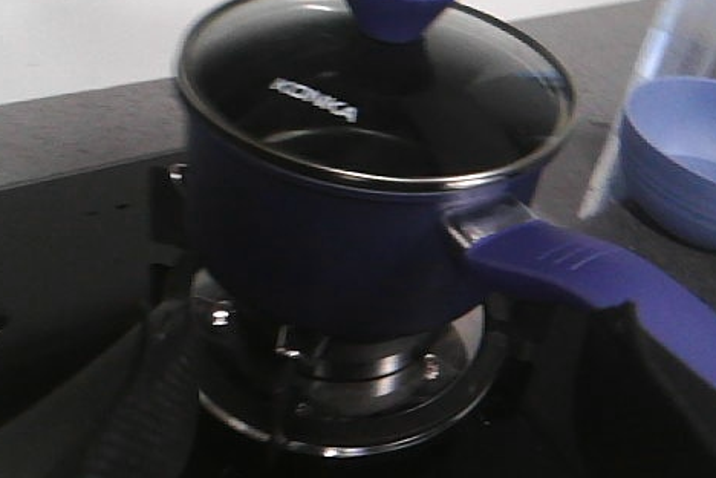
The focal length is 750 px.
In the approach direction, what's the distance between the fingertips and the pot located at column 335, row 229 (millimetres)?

About 143 mm along the axis.

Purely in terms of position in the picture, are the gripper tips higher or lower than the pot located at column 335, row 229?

The gripper tips are lower in the picture.

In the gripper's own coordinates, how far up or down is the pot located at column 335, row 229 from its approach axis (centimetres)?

You'd move 5.0 cm down.

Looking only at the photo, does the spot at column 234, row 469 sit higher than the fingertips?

No.

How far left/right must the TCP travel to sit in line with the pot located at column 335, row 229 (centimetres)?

Close to 1.9 cm to the left.

